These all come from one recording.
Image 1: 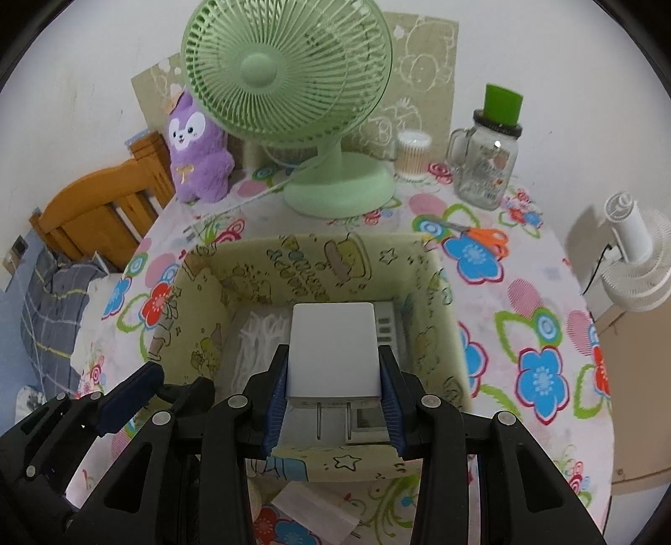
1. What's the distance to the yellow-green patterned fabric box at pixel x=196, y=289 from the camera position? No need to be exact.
19 cm.
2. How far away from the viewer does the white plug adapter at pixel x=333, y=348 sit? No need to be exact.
11 cm.
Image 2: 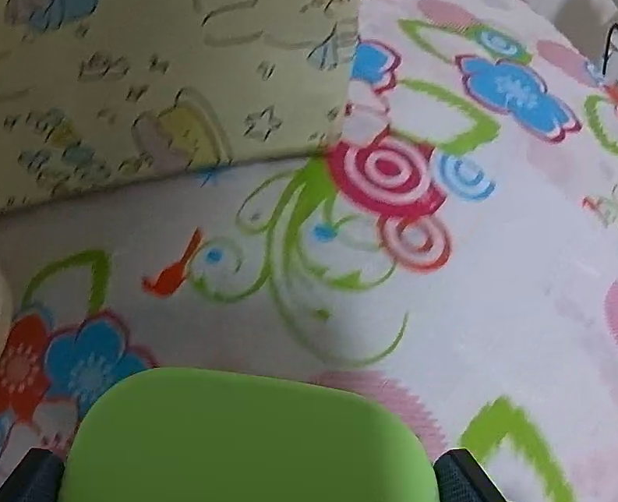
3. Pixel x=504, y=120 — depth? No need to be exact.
25 cm.
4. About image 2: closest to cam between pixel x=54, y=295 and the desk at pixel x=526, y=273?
Pixel x=54, y=295.
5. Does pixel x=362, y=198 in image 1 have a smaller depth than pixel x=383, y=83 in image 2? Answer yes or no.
No.
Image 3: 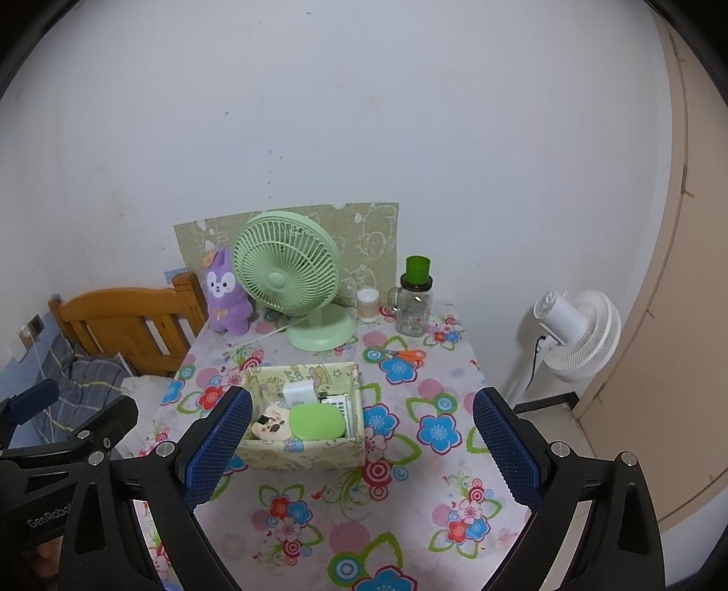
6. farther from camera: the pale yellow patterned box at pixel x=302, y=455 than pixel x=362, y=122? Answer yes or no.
No.
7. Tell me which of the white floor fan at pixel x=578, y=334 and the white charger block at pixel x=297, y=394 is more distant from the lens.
The white floor fan.
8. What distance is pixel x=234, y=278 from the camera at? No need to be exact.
64 cm.
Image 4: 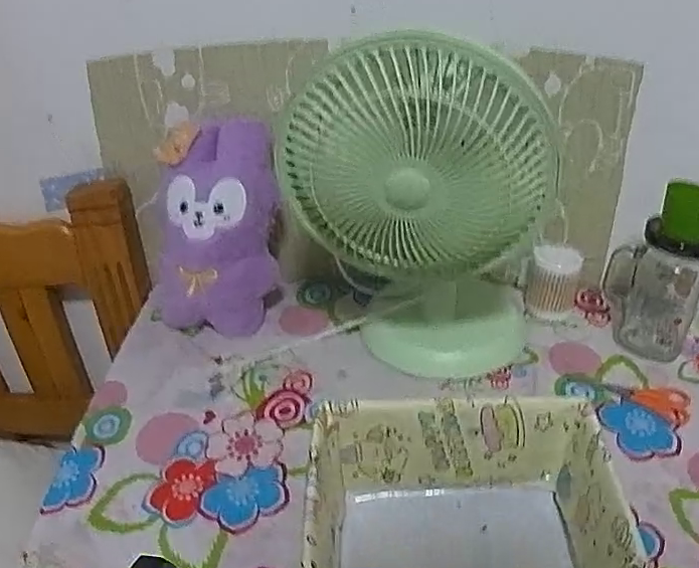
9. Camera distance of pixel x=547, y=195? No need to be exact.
45 cm.
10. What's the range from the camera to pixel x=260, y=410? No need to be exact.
56 cm.
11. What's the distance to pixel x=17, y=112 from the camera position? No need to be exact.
65 cm.
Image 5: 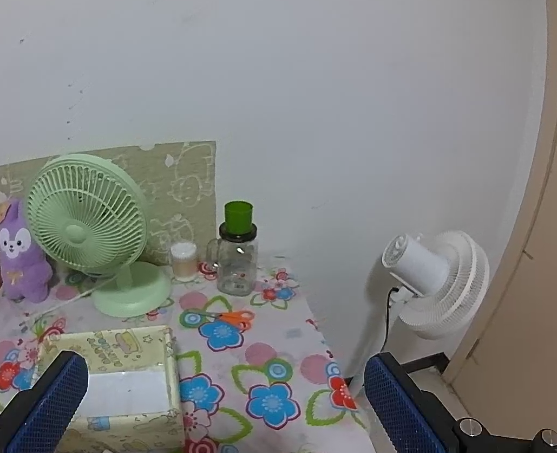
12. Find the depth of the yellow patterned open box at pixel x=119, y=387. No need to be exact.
42 cm.
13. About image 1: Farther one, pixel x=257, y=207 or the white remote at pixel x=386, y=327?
Pixel x=257, y=207.
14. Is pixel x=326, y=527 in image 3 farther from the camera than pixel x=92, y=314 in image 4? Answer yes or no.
No.
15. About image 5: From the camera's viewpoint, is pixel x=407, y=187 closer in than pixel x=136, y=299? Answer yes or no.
No.
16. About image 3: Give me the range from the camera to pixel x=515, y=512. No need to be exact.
31 cm.
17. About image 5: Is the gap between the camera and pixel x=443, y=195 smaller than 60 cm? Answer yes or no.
No.
